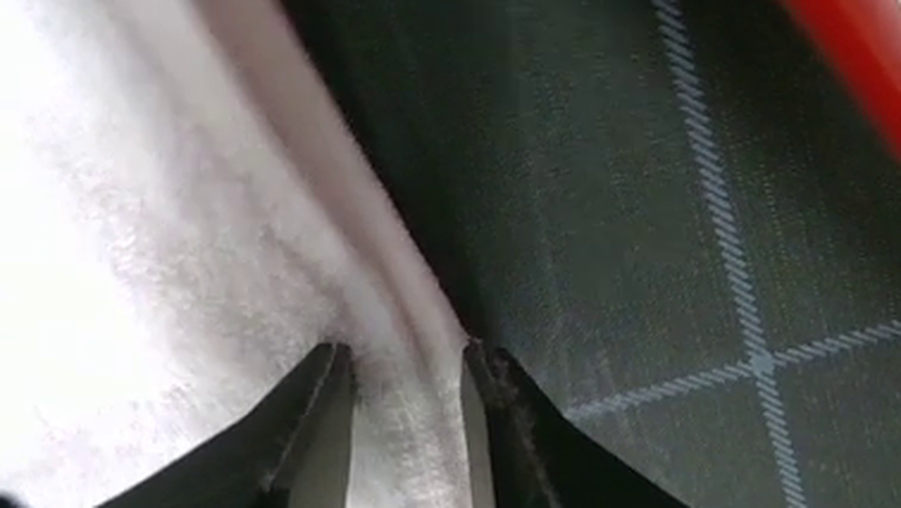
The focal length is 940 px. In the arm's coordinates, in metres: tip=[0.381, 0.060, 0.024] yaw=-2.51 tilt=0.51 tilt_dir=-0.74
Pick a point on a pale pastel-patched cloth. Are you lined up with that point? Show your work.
Pale pastel-patched cloth: pixel (20, 191)
Where the gripper would land: (407, 367)
Error right in the image ~ -0.060 m
Error up in the image ~ 0.028 m
Image right, in the arm's axes = (cos(yaw), sin(yaw)) = (cos(-2.51), sin(-2.51)) = (-0.807, -0.590)
Image up, in the arm's axes = (-sin(yaw), cos(yaw)) = (0.590, -0.807)
Move = error right * image right + error up * image up = -0.060 * (-0.807, -0.590) + 0.028 * (0.590, -0.807) = (0.065, 0.013) m
Target = tip + move = (0.381, 0.060) + (0.065, 0.013) = (0.446, 0.073) m
Length of the move = sqrt(0.065**2 + 0.013**2) = 0.066 m
Lined up (within 0.02 m)? 0.066 >= 0.02, so no
